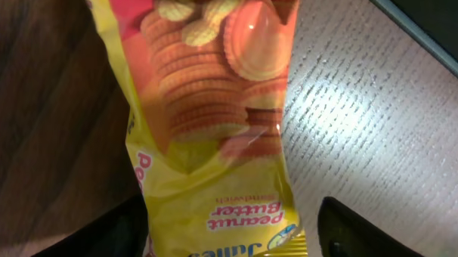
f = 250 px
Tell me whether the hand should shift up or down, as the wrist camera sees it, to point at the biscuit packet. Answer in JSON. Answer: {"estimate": "up"}
